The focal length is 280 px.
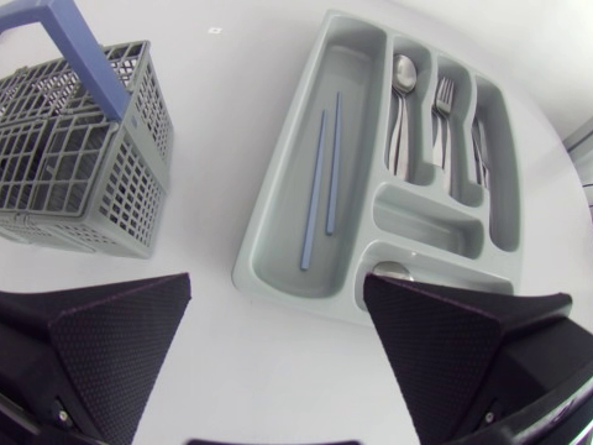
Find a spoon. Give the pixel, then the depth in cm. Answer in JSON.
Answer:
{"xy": [405, 76], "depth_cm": 31.6}

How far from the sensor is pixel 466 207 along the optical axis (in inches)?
9.30

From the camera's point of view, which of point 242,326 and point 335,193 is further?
point 335,193

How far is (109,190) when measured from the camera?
141mm

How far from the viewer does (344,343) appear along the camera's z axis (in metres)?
0.23

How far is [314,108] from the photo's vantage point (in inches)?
11.75

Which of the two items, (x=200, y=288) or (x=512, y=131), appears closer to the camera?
(x=200, y=288)

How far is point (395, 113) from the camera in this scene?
31.3 cm

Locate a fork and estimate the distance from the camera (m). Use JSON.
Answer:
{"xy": [447, 101], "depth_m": 0.325}

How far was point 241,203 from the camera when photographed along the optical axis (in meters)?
0.26

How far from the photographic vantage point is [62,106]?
0.436 ft

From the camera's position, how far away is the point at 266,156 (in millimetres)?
274

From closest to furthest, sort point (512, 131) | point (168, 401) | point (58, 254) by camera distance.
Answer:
point (168, 401), point (58, 254), point (512, 131)

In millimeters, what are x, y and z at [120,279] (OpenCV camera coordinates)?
(-159, 55, 217)

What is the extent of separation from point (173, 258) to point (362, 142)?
0.708ft

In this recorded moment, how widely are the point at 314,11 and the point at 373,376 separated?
0.52 meters

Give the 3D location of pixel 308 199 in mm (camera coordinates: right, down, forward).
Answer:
(11, -21, 263)

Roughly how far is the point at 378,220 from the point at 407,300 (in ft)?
0.62

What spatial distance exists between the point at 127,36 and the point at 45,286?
385mm
